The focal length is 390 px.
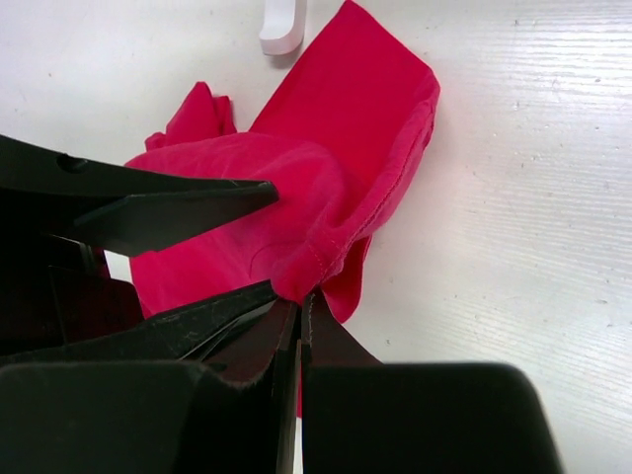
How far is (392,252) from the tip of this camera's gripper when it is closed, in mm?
184

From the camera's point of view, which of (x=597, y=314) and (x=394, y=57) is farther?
(x=394, y=57)

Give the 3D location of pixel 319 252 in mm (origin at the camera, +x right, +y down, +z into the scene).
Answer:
(1, 4, 136)

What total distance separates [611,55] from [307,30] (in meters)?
0.219

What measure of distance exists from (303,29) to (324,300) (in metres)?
0.283

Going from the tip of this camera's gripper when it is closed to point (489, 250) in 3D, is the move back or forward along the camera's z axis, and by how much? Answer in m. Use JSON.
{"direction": "forward", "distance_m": 0.135}

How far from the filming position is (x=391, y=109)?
0.301 meters

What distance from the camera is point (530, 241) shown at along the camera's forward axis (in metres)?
0.270

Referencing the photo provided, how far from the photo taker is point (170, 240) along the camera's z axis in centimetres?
17.1

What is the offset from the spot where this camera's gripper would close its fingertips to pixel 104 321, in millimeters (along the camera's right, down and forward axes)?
(-78, 12, 1)

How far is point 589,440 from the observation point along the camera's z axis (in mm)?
271

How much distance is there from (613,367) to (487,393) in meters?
0.300

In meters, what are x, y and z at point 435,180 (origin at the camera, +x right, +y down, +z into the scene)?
(0.089, -0.045, 0.295)

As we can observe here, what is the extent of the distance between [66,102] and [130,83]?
0.134 metres

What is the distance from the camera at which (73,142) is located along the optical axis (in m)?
0.513

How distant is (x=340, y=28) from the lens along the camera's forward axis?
1.019ft

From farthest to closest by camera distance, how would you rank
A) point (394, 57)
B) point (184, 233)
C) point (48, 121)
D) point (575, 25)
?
1. point (48, 121)
2. point (394, 57)
3. point (575, 25)
4. point (184, 233)

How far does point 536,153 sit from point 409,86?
0.102 m

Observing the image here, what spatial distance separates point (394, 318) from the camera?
329mm

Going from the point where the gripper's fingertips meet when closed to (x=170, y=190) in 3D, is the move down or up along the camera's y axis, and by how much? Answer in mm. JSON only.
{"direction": "up", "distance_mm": 38}

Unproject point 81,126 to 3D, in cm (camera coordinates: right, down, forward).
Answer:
(-30.6, -14.6, 49.9)

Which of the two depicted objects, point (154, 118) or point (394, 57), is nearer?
point (394, 57)

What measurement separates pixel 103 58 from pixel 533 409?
1.823ft

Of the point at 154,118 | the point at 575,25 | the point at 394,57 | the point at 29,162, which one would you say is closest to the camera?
the point at 29,162

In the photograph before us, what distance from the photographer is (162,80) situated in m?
0.416

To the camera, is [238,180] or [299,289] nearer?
[299,289]

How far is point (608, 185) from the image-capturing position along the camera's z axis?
244mm
